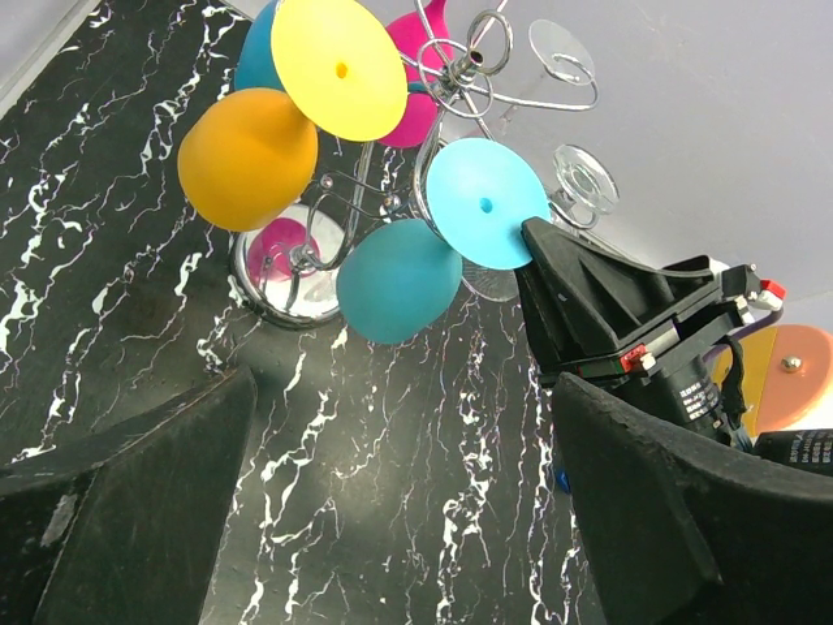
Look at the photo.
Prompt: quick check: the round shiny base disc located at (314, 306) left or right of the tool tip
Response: left

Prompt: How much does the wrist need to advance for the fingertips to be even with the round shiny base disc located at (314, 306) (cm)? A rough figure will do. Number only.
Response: 28

